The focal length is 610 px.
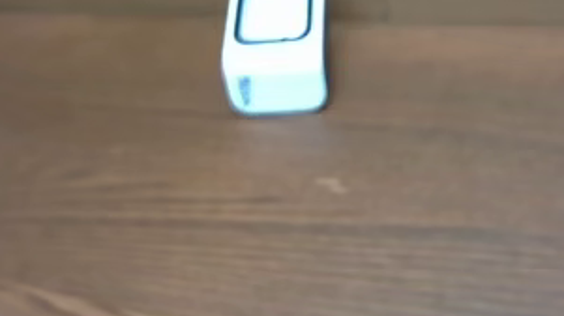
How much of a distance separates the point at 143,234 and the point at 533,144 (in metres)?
0.316

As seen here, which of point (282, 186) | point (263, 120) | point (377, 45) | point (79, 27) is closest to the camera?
point (282, 186)

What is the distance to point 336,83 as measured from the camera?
58.1cm

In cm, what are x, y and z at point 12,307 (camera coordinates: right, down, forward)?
(-20.1, 11.2, 46.0)

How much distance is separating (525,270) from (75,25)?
1.992ft

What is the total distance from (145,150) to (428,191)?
0.259 meters

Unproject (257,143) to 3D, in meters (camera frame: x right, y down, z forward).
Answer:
(-0.021, -0.014, 0.540)

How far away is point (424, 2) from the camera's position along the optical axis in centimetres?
61.2

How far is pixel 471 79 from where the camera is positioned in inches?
21.51

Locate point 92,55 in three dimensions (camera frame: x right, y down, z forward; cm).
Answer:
(-22.1, -12.1, 70.6)

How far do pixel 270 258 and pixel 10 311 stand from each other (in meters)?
0.198

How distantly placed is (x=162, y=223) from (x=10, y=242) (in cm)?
13.2

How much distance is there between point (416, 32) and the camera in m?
0.615

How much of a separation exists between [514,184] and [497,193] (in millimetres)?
16

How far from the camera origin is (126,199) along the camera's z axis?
519mm

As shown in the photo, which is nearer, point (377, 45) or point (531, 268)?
point (531, 268)

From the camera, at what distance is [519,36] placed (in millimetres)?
578

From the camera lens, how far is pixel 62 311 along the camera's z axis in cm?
44.8

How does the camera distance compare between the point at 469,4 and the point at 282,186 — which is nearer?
the point at 282,186

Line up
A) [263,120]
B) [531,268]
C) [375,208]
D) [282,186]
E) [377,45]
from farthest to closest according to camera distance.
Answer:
[377,45] > [263,120] > [282,186] > [375,208] > [531,268]

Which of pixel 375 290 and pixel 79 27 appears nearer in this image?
pixel 375 290

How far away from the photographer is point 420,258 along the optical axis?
42.3 centimetres

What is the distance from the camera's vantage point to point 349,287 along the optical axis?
0.418 m
